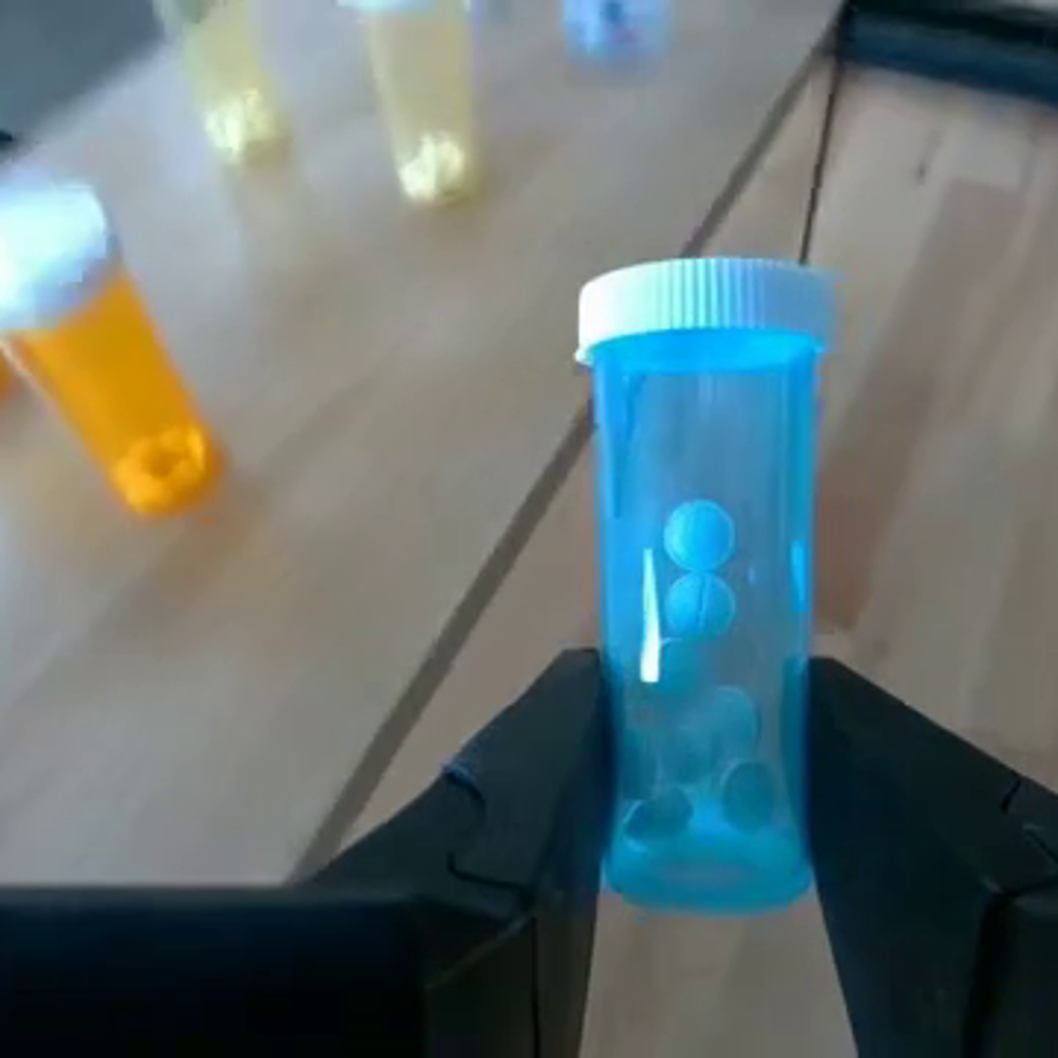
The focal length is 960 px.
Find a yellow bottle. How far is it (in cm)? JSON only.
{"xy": [436, 74], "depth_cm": 23.9}
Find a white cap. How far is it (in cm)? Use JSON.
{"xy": [692, 292], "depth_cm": 9.0}
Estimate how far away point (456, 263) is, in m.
0.246
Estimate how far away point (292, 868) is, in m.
0.158
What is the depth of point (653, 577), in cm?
9.4
